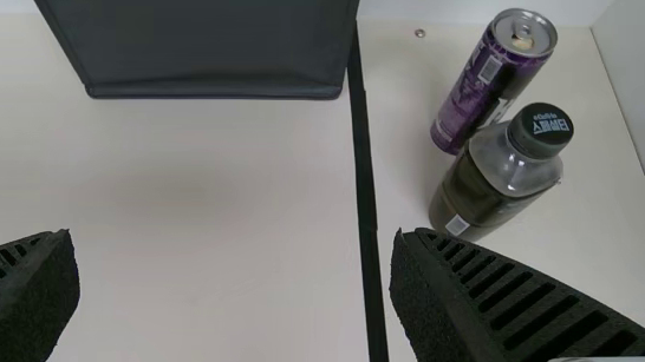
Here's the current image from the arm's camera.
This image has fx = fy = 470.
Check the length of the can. 15.6 cm
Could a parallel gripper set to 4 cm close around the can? No
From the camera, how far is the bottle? 34.5 cm
